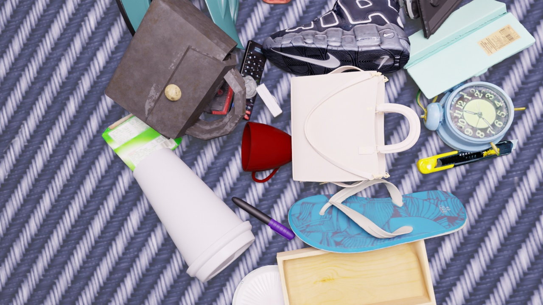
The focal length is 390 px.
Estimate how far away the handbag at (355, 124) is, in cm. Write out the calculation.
Edges: (291, 124), (420, 124)
Actual size parallel to the image plane ≈ 20.8 cm
Size in pixels = 420 − 291 = 129 px
Distance from the camera = focal length × actual size ÷ size in pixels = 390 × 20.8 ÷ 129 = 62.9 cm
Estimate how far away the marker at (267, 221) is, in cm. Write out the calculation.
Edges: (232, 197), (293, 238)
Actual size parallel to the image plane ≈ 13.4 cm
Size in pixels = √((293 − 232)² + (238 − 197)²) = 73 px
Distance from the camera = focal length × actual size ÷ size in pixels = 390 × 13.4 ÷ 73 = 71.6 cm
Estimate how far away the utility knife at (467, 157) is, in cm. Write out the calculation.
Edges: (417, 168), (516, 144)
Actual size parallel to the image plane ≈ 17.6 cm
Size in pixels = √((516 − 417)² + (168 − 144)²) = 102 px
Distance from the camera = focal length × actual size ÷ size in pixels = 390 × 17.6 ÷ 102 = 67.3 cm
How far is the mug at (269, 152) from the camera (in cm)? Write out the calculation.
Edges: (261, 123), (261, 182)
Actual size parallel to the image plane ≈ 10.5 cm
Size in pixels = 182 − 123 = 59 px
Distance from the camera = focal length × actual size ÷ size in pixels = 390 × 10.5 ÷ 59 = 69.4 cm
